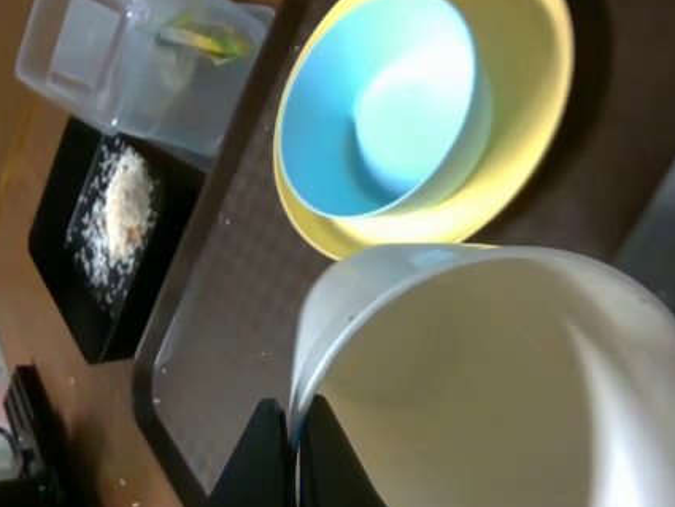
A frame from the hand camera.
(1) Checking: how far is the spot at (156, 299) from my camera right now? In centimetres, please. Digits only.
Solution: 42
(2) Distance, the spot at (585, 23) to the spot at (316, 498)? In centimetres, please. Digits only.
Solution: 26
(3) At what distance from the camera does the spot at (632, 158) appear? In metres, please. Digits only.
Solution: 0.23
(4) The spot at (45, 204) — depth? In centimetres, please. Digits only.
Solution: 58
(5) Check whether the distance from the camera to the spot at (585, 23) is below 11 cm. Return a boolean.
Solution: false
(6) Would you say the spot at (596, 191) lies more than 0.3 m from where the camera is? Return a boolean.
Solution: false
